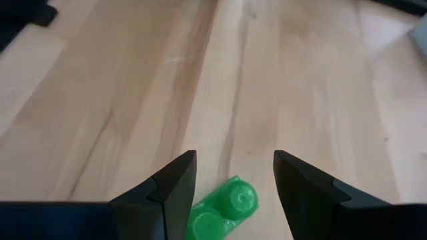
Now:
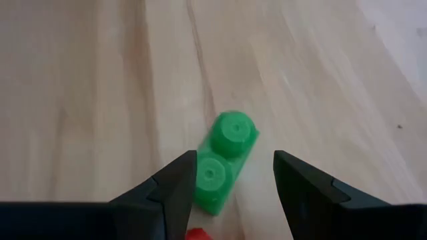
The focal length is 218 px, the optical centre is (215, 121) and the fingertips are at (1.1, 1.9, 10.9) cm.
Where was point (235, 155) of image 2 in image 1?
[231, 218]
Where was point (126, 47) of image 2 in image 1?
[179, 77]
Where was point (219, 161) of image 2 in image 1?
[217, 217]
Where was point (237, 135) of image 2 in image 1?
[240, 204]
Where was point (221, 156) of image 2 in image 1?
[220, 214]
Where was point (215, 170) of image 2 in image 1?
[212, 225]
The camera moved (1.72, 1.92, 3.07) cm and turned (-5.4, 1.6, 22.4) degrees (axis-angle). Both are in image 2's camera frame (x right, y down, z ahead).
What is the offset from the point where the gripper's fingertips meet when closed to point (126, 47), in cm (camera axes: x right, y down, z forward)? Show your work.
In image 1: (179, 77)
Lens distortion: small
With the camera's turn undone = (179, 77) rotated by (5.4, -1.6, -22.4) degrees = (154, 74)
Disparity in x = 154 - 126 = 28 px
Pixels from centre = 154 - 215 = -61 px
Depth = (focal length · move right - pixels from centre · move ahead) / disparity = (218 · 1.72 - (-61) · 3.07) / 28 = (374.96 - (-187.27)) / 28 = 562.23 / 28 = 20.1 cm
Right of the camera = (x - centre x) · depth / focal length = (126 - 215) · 20.1 / 218 = -8.2 cm
Down from the camera = (y - centre y) · depth / focal length = (47 - 121) · 20.1 / 218 = -6.8 cm
From the fingertips = (right, down, depth) - fingertips = (-8.2, -6.8, 20.1) - (1.1, 1.9, 10.9) = (-9.3, -8.7, 9.2) cm
Would closing now pinch that exact spot? no
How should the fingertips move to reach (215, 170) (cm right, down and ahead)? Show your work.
In image 1: (212, 225)
Lens distortion: small
With the camera's turn undone = (212, 225) rotated by (5.4, -1.6, -22.4) degrees = (241, 196)
Disparity in x = 241 - 215 = 26 px
Pixels from centre = 241 - 215 = 26 px
Depth = (focal length · move right - pixels from centre · move ahead) / disparity = (218 · 1.72 - 26 · 3.07) / 26 = (374.96 - 79.82) / 26 = 295.14 / 26 = 11.4 cm
Right of the camera = (x - centre x) · depth / focal length = (215 - 215) · 11.4 / 218 = 0.0 cm
Down from the camera = (y - centre y) · depth / focal length = (170 - 121) · 11.4 / 218 = 2.6 cm
From the fingertips = (right, down, depth) - fingertips = (0.0, 2.6, 11.4) - (1.1, 1.9, 10.9) = (-1.1, 0.7, 0.5) cm
Would closing now pinch that exact spot? yes
